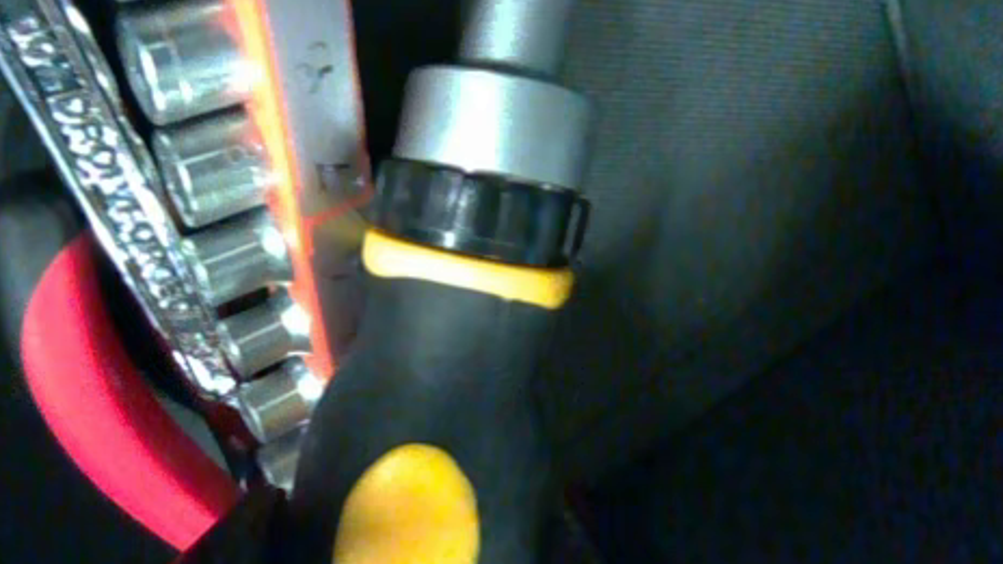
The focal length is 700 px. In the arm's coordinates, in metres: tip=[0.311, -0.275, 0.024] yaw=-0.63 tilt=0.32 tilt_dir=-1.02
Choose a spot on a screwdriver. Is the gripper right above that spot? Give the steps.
Screwdriver: at (418, 506)
Where the gripper would land: (369, 376)
Offset right in the picture ~ -0.004 m
Offset up in the picture ~ 0.019 m, after correcting for the viewing angle (in raw pixels, the point is below the landing spot)
Picture right, in the arm's axes = (cos(yaw), sin(yaw)) = (cos(-0.63), sin(-0.63)) = (0.808, -0.589)
Picture up, in the arm's axes = (-sin(yaw), cos(yaw)) = (0.589, 0.808)
Move = offset right * picture right + offset up * picture up = -0.004 * (0.808, -0.589) + 0.019 * (0.589, 0.808) = (0.008, 0.018) m
Target = tip + move = (0.311, -0.275) + (0.008, 0.018) = (0.319, -0.257) m
Distance to move = sqrt(0.008**2 + 0.018**2) = 0.01970 m
Lined up (within 0.02 m)? 0.01970 < 0.02, so yes
